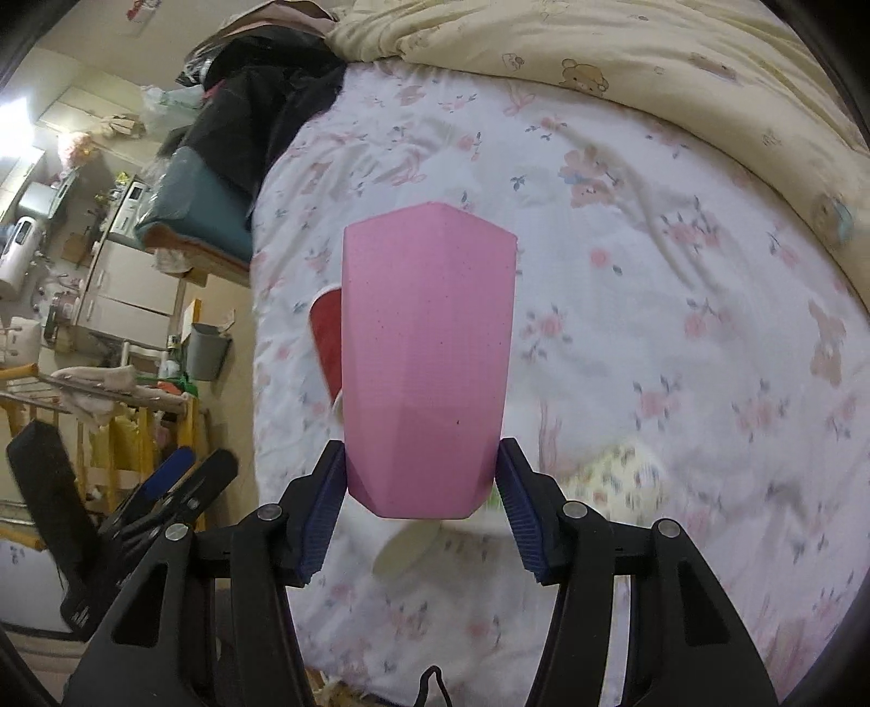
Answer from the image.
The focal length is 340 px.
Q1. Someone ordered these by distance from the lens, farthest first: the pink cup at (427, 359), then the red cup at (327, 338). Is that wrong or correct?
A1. wrong

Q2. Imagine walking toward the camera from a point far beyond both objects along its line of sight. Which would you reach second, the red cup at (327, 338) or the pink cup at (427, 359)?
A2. the pink cup

